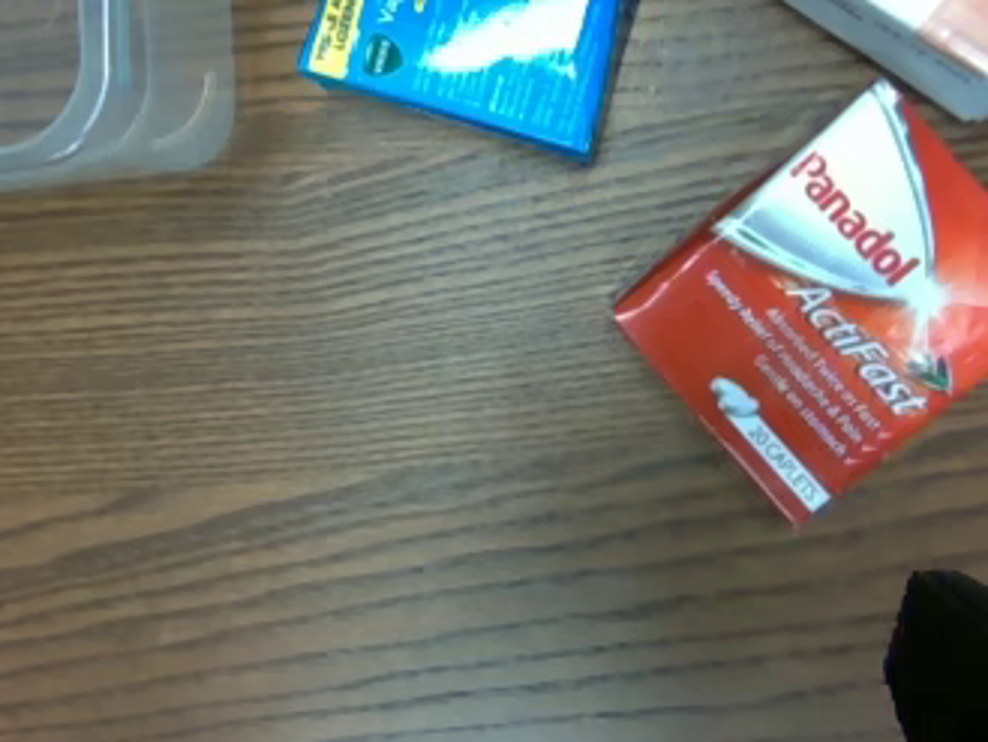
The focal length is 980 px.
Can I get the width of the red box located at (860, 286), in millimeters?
Approx. 85 mm.
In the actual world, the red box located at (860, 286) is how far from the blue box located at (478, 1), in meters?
Approx. 0.117 m.
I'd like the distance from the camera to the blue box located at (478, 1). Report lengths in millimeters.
Approx. 249 mm.
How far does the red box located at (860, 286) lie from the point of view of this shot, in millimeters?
Approx. 234 mm.
